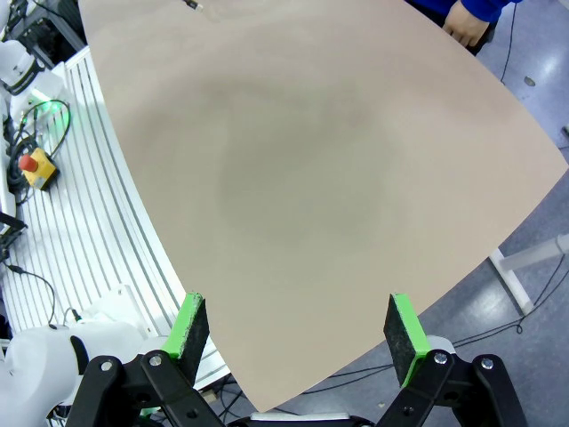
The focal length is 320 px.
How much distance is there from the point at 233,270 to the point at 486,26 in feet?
2.233

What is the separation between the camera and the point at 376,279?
1.222 ft

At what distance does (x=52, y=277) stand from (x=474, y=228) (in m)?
0.825

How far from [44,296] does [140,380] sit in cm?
72.4

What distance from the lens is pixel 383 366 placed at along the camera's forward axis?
3.747ft

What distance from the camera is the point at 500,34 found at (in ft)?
4.886

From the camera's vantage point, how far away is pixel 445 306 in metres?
1.153

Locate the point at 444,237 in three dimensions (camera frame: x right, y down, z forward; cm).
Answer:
(20.1, 2.2, 37.5)

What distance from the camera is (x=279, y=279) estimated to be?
0.387 m

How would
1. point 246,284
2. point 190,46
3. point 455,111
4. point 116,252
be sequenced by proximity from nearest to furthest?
point 246,284 → point 455,111 → point 190,46 → point 116,252

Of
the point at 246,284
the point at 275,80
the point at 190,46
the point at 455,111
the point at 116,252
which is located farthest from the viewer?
the point at 116,252

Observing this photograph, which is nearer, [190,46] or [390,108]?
[390,108]

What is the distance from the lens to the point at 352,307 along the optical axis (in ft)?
1.205

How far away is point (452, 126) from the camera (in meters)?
0.414

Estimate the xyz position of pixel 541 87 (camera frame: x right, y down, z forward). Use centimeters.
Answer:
(154.0, -80.2, 136.0)

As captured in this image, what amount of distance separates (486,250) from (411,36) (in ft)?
1.244

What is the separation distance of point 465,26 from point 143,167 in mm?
675

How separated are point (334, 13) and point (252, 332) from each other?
1.804 ft

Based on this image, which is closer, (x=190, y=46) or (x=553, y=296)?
(x=190, y=46)

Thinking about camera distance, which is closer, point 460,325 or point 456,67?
point 456,67

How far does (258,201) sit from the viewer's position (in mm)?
418

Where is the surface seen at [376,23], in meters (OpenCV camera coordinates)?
(0.163, -0.355, 0.486)

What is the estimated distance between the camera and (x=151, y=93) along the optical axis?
1.641ft
